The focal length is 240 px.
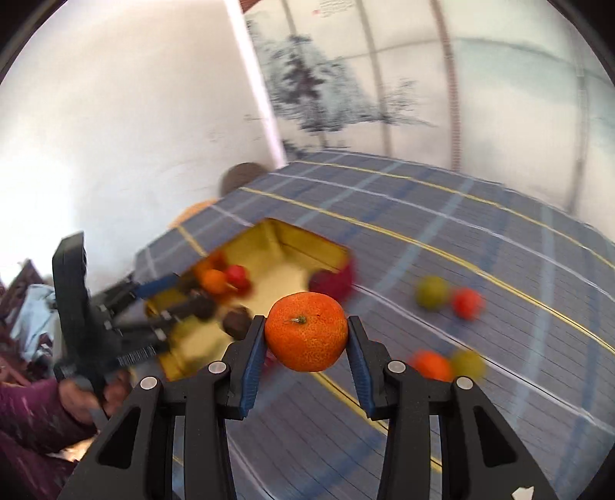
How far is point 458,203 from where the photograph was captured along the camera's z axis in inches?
14.52

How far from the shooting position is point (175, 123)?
49.83 inches

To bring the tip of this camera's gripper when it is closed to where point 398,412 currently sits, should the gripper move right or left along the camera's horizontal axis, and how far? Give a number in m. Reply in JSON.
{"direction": "right", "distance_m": 0.024}

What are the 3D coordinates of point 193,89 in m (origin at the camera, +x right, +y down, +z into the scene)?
(-0.807, -1.233, 1.215)

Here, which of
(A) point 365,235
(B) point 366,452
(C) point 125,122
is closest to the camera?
(B) point 366,452

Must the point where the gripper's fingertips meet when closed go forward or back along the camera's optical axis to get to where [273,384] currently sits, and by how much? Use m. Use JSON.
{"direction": "forward", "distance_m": 0.077}

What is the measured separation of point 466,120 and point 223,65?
1683 mm

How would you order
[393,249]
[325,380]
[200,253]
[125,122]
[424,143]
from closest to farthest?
[325,380], [393,249], [200,253], [424,143], [125,122]

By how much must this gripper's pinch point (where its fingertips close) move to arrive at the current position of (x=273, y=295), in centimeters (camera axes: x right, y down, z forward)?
(-4.3, 0.7, 17.1)

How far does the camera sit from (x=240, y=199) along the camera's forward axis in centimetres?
59.5

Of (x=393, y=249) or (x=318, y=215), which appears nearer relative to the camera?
(x=393, y=249)

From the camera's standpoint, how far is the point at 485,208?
1.117 ft

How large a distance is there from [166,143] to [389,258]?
1683 millimetres

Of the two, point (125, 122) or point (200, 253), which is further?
point (125, 122)

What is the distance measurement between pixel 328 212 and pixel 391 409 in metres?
0.397

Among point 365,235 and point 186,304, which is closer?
point 186,304

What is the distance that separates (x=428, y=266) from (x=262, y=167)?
1.753m

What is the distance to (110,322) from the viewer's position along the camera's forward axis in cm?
15.6

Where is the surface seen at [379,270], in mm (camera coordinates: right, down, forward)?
(93, 12, 291)

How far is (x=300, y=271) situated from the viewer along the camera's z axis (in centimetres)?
32.2

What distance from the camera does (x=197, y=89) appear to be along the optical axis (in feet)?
4.051

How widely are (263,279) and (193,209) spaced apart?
0.985 m

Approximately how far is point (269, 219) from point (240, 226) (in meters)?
0.137

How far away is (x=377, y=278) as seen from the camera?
281 millimetres

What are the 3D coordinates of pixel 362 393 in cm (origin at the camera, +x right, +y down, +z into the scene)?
(1.9, 4.6, 7.1)

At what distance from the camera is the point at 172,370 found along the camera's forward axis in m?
0.202

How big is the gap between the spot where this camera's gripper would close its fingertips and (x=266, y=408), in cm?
12.2
